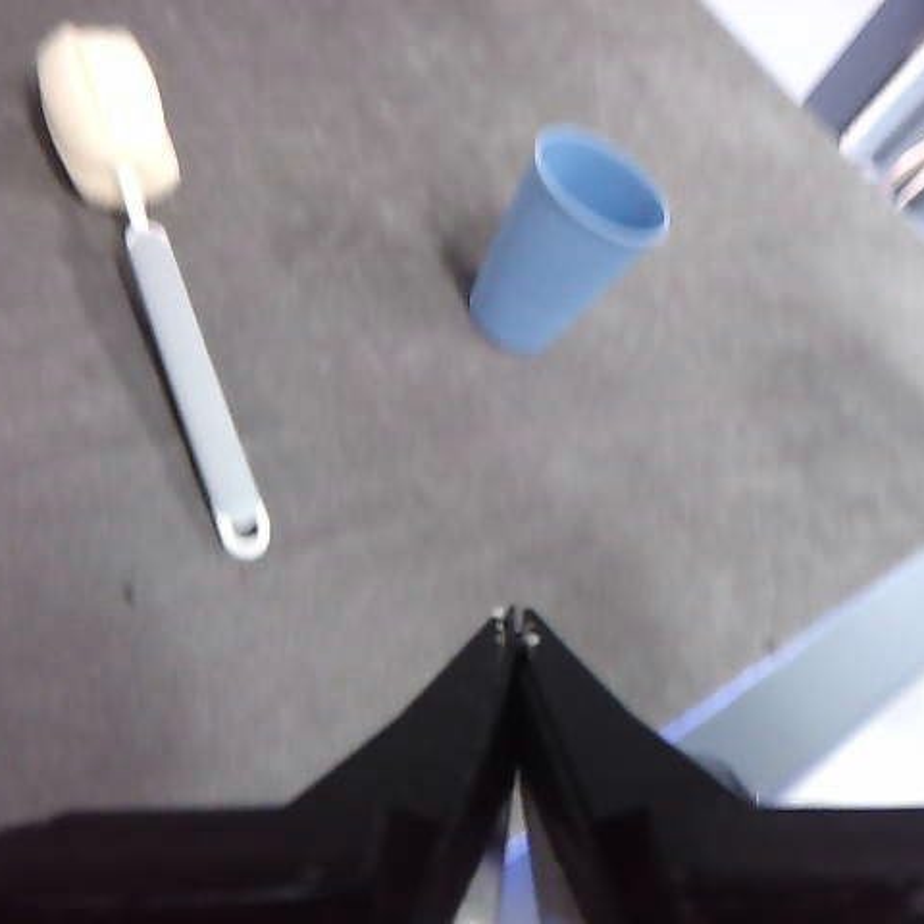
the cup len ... 5.0 inches
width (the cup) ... 2.7 inches
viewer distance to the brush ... 15.5 inches
